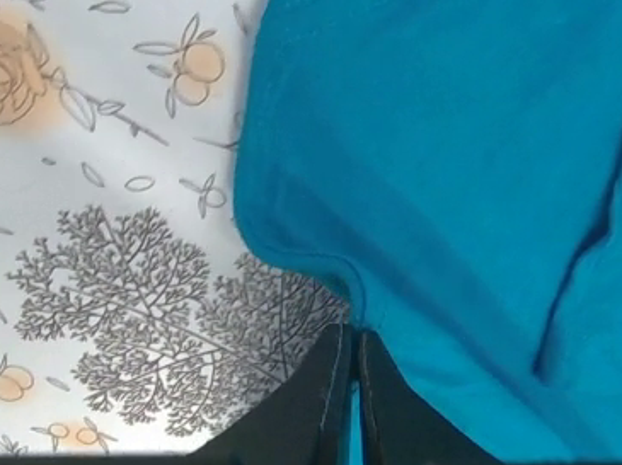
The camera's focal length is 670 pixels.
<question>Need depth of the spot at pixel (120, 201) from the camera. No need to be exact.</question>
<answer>Somewhere near 7 inches.</answer>
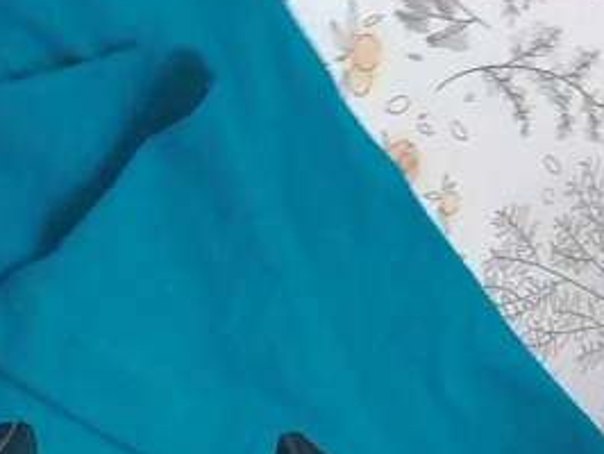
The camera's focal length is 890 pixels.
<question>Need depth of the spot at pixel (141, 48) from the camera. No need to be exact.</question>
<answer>Somewhere near 8 inches.</answer>
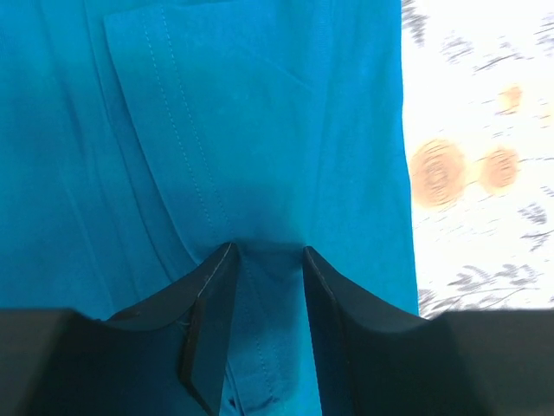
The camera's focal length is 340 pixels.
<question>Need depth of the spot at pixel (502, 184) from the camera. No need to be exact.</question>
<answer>Somewhere near 7 inches.</answer>
